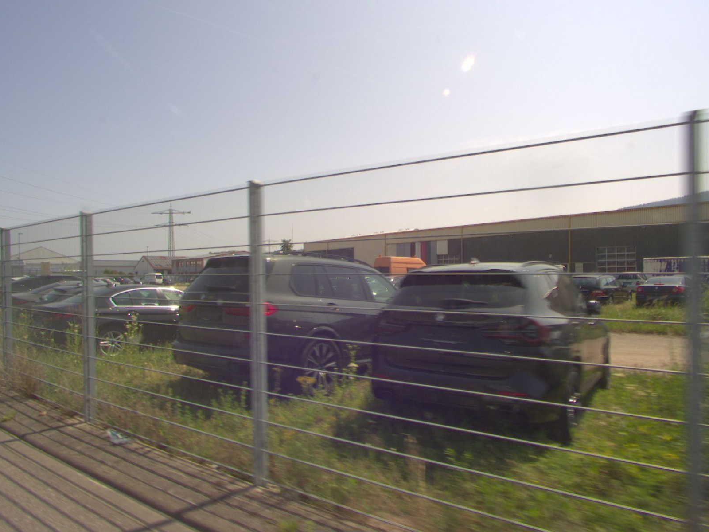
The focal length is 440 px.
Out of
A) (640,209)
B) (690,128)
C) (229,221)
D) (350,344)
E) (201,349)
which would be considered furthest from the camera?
(640,209)

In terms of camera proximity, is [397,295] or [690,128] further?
[397,295]

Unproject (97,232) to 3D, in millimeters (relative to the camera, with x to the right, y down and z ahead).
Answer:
(-2547, -320, 4318)

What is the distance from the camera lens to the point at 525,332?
350cm

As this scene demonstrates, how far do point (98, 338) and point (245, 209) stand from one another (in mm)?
2391

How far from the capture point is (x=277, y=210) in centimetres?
289

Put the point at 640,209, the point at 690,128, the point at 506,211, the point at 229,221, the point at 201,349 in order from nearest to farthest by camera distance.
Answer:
the point at 690,128 → the point at 506,211 → the point at 229,221 → the point at 201,349 → the point at 640,209

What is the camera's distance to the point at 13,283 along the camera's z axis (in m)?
5.87

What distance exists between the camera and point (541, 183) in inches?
81.0

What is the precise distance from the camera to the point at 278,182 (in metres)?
2.95

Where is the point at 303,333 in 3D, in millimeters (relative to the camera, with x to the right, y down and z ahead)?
(-623, 791, 5316)

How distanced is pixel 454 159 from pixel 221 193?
1.79 meters

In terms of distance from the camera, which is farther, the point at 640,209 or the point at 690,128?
the point at 640,209

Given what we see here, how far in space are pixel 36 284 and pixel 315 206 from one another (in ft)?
14.4

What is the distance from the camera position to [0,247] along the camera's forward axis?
240 inches

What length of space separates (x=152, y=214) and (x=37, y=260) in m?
2.71

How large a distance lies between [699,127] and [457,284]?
1.19 metres

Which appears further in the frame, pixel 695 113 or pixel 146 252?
pixel 146 252

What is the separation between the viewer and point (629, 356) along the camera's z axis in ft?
31.9

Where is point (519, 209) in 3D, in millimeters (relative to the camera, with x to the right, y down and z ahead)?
(803, -265, 2130)

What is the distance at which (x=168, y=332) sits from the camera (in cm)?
354

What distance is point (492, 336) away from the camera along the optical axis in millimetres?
3547

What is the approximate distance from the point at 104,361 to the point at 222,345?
3053 mm
